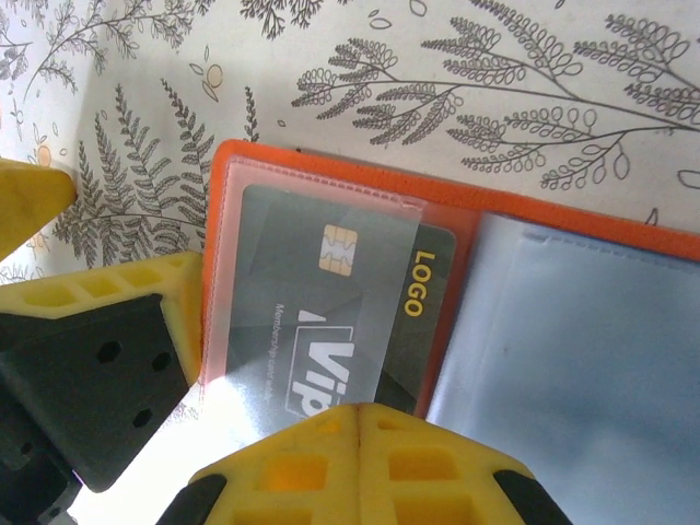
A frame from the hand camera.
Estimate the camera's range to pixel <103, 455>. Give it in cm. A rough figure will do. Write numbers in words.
eleven centimetres

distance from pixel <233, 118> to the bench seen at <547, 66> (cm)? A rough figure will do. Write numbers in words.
nine centimetres

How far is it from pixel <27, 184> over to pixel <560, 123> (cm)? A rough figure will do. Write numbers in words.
twenty centimetres

